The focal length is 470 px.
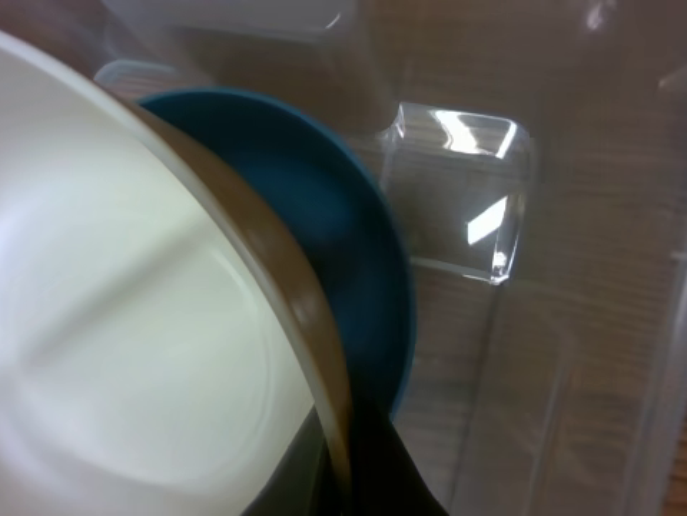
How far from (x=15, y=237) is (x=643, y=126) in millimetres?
251

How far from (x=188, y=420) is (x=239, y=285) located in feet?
0.15

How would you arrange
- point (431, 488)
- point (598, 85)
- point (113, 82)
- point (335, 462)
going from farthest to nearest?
point (113, 82) > point (431, 488) > point (598, 85) > point (335, 462)

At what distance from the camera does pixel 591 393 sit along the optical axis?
218 millimetres

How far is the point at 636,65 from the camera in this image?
0.688 feet

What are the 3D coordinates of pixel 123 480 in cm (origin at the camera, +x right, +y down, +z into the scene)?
(-7.0, 7.1, 14.7)

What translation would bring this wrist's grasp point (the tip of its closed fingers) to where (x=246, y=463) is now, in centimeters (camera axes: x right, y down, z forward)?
(-2.8, 2.7, 4.3)

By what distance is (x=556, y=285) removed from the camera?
22.0 cm

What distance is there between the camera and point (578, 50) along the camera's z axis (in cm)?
21.4

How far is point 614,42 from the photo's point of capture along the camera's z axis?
8.32 inches

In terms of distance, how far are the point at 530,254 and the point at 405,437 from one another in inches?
4.34

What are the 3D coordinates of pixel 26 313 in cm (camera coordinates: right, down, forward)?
(-9.7, 1.7, 14.1)

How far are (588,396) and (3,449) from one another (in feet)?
0.77

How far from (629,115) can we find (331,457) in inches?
8.49

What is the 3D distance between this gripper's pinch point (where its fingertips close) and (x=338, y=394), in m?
0.02

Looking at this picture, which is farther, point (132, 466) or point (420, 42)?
point (420, 42)

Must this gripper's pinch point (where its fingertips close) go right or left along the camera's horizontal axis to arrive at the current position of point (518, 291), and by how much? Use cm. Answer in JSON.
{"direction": "right", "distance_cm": 8.5}

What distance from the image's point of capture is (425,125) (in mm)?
229

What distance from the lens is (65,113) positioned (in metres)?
0.12

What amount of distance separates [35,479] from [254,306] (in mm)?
95

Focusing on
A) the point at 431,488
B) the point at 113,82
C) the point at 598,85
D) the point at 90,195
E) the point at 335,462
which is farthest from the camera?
the point at 113,82

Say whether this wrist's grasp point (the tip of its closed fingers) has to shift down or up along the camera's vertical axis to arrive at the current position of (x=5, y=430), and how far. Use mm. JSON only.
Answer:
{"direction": "down", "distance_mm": 21}

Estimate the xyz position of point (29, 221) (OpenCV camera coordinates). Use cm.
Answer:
(-9.2, -1.1, 13.5)

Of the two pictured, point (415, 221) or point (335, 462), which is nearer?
point (335, 462)

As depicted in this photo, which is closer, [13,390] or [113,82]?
[13,390]

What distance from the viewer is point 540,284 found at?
0.22 meters

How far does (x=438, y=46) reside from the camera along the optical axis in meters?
0.23
